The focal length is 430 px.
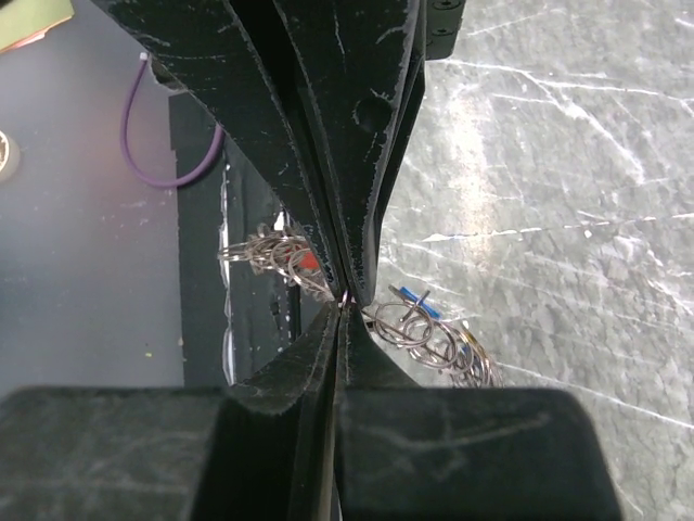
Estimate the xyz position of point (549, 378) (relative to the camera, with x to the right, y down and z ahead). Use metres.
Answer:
(0.177, 0.109, 0.387)

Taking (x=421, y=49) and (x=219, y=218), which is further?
(x=219, y=218)

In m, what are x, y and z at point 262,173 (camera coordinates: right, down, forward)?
(-0.022, -0.021, 0.103)

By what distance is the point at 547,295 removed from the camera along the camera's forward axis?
1.300 feet

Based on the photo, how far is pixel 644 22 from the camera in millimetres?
415

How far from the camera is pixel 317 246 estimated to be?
124mm

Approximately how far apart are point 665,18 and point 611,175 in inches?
6.56

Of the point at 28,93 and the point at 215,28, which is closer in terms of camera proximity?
the point at 215,28

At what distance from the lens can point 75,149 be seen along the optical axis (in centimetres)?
49.5

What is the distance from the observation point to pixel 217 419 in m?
0.033

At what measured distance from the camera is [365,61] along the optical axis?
74mm

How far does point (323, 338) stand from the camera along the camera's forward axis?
107 mm

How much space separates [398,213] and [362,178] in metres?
0.331

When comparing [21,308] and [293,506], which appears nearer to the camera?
[293,506]

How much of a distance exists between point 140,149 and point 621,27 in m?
0.523

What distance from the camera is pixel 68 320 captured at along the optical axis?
0.467m

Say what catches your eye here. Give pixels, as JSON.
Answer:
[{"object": "keyring", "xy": [429, 334]}]

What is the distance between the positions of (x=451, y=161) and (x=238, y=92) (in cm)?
37.1
